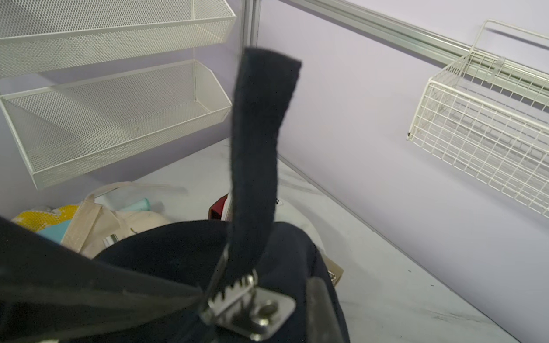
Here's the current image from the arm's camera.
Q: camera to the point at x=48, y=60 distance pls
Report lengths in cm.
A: 36.9
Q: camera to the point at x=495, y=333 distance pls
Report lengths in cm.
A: 51.7
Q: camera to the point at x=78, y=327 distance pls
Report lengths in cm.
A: 8.8
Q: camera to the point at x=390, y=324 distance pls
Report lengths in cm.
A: 51.6
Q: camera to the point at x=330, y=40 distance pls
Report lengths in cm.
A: 56.6
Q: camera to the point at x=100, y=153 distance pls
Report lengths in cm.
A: 46.9
